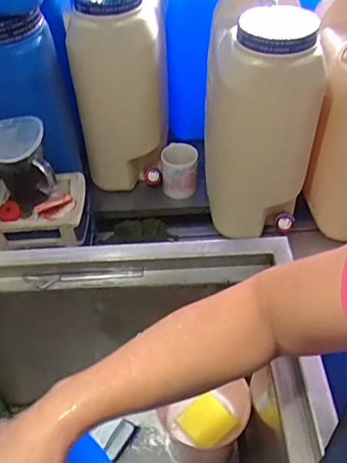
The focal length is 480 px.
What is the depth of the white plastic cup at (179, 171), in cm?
106.9
